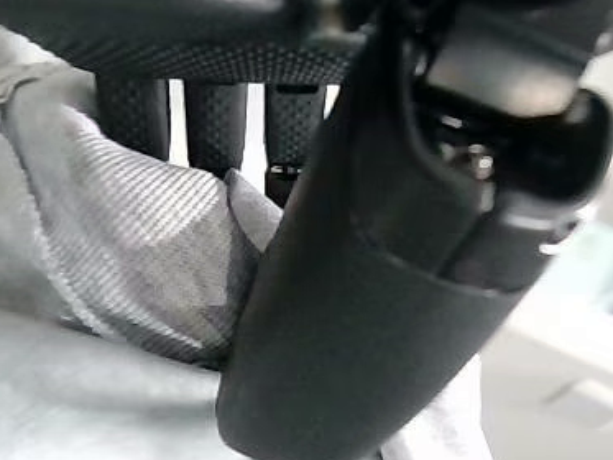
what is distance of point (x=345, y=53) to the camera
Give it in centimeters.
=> Approx. 6.5 cm.
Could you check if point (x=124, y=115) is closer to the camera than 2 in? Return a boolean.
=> False
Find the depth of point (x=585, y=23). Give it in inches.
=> Approx. 2.2 in.
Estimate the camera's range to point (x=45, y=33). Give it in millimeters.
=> Approx. 63 mm.
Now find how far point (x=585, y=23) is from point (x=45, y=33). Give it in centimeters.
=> Approx. 6.3 cm.
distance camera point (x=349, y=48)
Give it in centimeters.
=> Approx. 6.3 cm.
